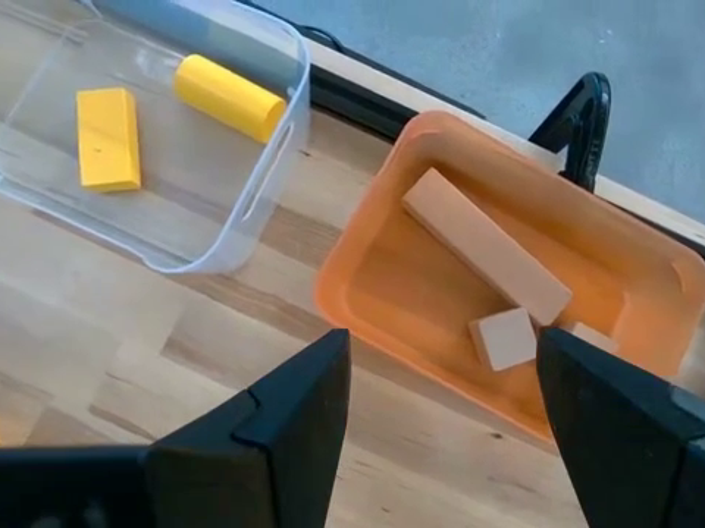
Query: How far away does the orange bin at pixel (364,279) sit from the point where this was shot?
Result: 30.9 cm
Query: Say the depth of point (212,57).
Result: 32.4 cm
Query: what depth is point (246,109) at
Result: 29.5 cm
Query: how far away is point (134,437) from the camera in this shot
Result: 29.8 cm
